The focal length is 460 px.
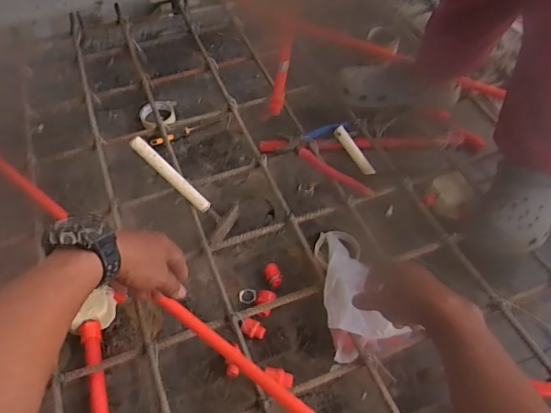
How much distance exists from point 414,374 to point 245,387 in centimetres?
29.0

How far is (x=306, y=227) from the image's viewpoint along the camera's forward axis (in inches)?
38.25

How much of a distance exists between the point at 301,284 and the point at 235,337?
193mm

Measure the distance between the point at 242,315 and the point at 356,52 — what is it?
0.746m

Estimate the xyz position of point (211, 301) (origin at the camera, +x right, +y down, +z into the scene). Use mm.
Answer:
(-125, 183, 894)

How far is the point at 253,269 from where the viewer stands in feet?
3.003

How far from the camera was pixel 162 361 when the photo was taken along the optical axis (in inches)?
31.56

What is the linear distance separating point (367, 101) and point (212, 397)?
29.00 inches

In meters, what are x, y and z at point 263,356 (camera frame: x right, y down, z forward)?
(-0.022, 0.263, 0.808)

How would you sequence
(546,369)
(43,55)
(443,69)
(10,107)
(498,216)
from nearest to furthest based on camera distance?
1. (546,369)
2. (498,216)
3. (443,69)
4. (10,107)
5. (43,55)

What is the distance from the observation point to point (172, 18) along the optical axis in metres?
1.418

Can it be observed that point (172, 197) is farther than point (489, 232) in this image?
Yes

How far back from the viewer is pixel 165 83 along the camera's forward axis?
1250 millimetres

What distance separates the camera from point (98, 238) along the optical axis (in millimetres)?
422

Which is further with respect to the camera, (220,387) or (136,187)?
(136,187)

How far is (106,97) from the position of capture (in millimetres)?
1223

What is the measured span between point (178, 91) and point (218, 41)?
9.70 inches

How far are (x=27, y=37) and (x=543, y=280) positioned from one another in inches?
54.36

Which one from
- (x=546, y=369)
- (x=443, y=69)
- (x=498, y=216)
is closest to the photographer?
(x=546, y=369)

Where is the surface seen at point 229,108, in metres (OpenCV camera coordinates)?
(-0.113, -0.242, 1.139)

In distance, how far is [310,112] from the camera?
4.282 feet

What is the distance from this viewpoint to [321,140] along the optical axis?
1091 mm

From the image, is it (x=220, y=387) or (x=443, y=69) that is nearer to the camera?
(x=220, y=387)
